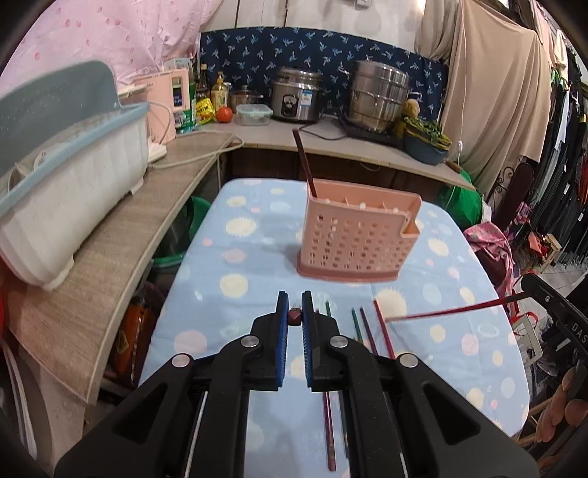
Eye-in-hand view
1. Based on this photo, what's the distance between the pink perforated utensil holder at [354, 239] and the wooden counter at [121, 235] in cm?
37.8 cm.
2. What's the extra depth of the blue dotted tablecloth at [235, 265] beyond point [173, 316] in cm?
8.7 cm.
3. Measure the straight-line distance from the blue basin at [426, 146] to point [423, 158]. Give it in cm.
6.3 cm.
